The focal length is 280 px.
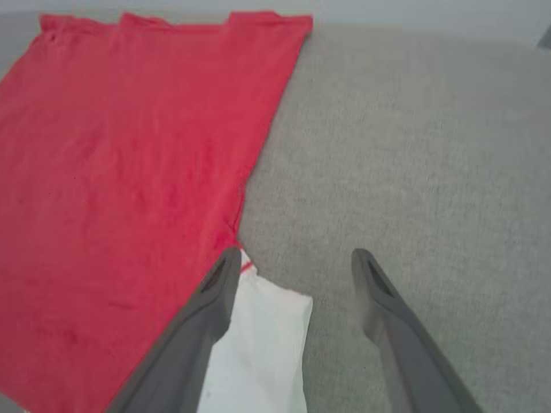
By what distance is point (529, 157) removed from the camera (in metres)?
0.20

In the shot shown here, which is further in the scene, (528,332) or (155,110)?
(155,110)

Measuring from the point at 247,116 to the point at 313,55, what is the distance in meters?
0.10

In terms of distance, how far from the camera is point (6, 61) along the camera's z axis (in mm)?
374

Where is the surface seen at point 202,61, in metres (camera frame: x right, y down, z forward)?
(-0.075, -0.149, 0.295)

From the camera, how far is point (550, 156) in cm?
20.1

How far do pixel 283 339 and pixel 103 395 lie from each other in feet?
0.42

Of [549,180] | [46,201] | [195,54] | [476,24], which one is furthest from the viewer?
[476,24]

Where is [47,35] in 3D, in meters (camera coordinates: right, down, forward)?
(-0.296, -0.222, 0.368)

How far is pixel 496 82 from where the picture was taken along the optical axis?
23.9 centimetres

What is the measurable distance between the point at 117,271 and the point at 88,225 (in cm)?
5.0

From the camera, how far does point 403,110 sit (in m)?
0.23

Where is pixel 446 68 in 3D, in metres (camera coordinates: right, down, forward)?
(0.159, -0.129, 0.253)

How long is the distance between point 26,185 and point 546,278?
0.41 meters

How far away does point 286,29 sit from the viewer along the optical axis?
0.30 meters

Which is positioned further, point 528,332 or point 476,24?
point 476,24

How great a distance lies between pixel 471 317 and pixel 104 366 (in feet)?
0.79

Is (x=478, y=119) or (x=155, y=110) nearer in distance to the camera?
(x=478, y=119)

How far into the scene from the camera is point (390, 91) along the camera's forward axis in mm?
245

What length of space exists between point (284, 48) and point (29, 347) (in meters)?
0.33

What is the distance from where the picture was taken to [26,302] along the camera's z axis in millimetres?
218

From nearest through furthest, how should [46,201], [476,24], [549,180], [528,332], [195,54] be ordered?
[528,332] → [549,180] → [46,201] → [195,54] → [476,24]

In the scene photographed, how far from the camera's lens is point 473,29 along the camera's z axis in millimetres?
396
